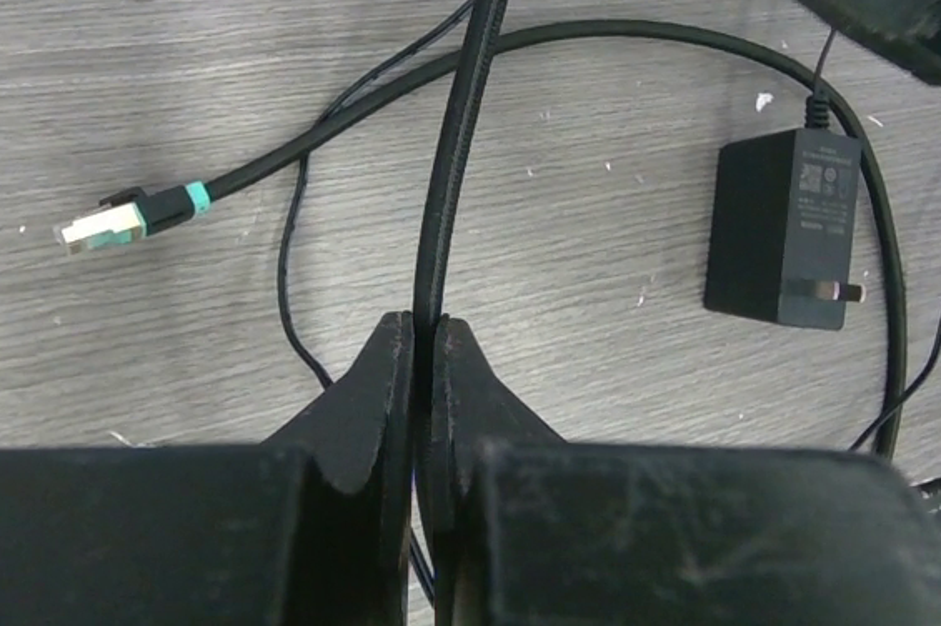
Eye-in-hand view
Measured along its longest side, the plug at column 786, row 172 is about 0.07 m.
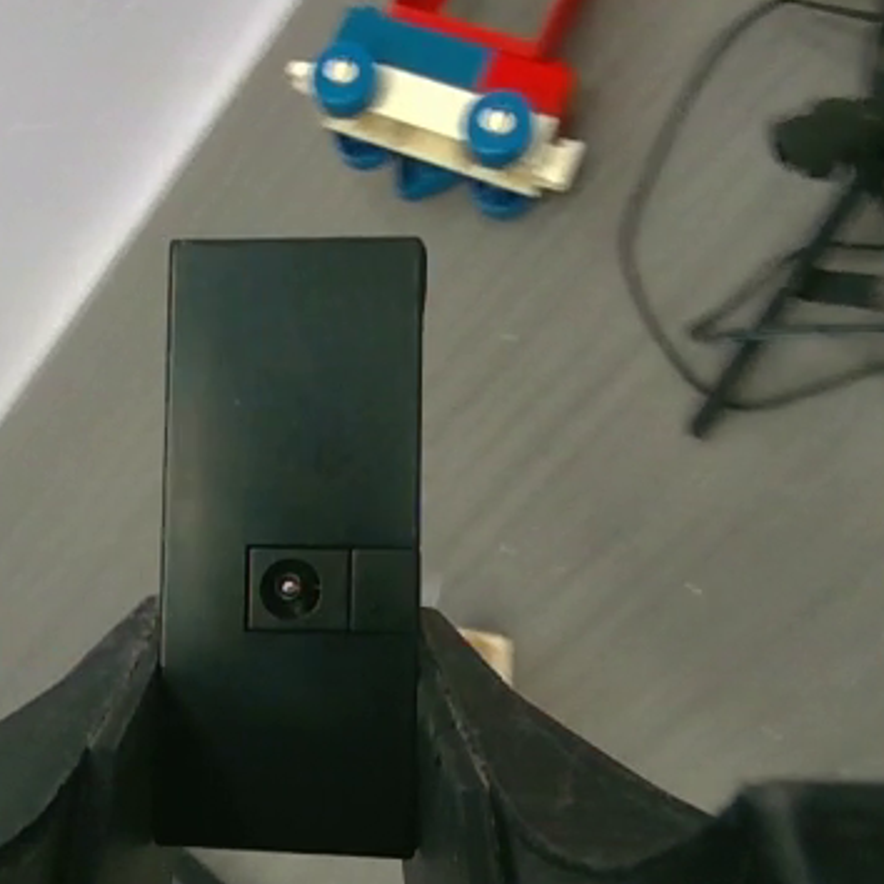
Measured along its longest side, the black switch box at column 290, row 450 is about 0.06 m.
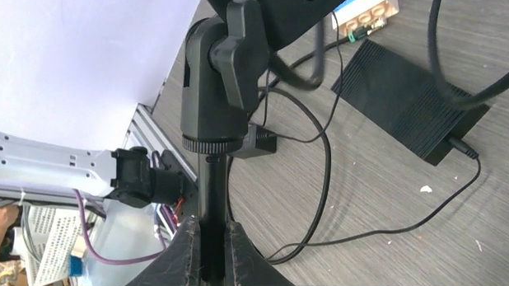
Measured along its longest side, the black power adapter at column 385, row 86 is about 0.14 m.
